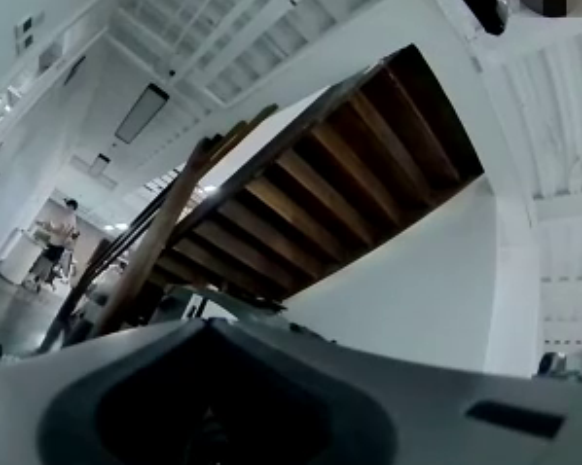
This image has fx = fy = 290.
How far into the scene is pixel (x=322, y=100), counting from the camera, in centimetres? 164.3 cm
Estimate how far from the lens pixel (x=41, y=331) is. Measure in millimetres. 2231 mm
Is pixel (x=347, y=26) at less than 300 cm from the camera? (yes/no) Yes
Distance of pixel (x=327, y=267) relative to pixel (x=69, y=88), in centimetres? 251.1 cm
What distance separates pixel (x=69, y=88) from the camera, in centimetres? 141.4 cm
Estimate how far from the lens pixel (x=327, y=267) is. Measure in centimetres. 266.9 cm
